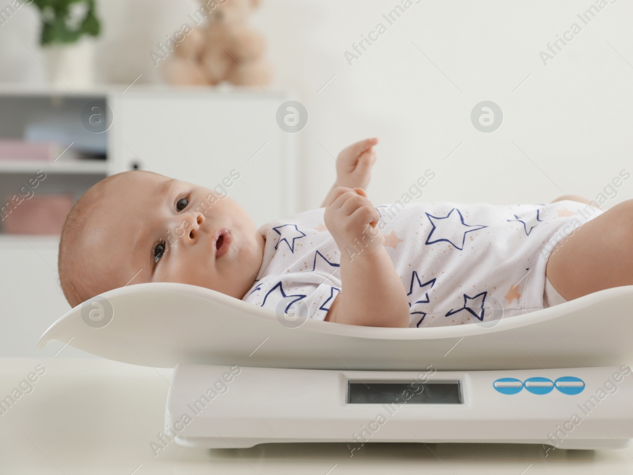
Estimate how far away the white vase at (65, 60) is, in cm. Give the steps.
Edge pixels: (43, 59), (95, 59)
True size ≈ 20.0 cm
Apparent size = 95 − 43 = 52 px
Focal length ≈ 610 px
Distance = focal length × true size ÷ apparent size = 610 × 20.0 ÷ 52 = 234.6 cm
